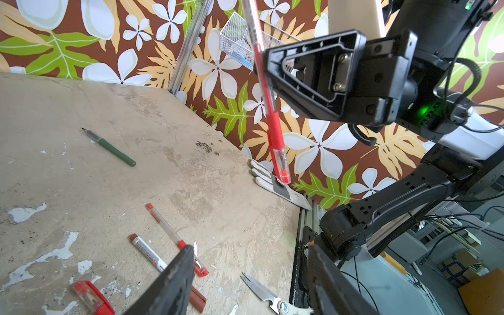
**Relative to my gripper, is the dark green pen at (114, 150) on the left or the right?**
Easy: left.

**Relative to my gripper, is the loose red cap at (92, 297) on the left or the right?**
Easy: left.

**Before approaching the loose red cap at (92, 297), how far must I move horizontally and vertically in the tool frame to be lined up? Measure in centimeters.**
It's 17.2 cm left and 12.7 cm down.

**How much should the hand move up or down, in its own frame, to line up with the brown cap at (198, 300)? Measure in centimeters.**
Move the gripper 18.4 cm down.

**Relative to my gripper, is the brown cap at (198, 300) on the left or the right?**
Easy: left.

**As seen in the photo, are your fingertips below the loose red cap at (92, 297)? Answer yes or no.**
No.

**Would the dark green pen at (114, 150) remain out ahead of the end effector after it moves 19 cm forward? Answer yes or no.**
yes

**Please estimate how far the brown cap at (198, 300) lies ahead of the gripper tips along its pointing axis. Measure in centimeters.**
Estimated 6.9 cm.

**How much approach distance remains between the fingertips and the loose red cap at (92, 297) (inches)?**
Approx. 1.7 in.

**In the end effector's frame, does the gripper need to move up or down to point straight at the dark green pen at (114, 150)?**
It's down in the gripper's frame.

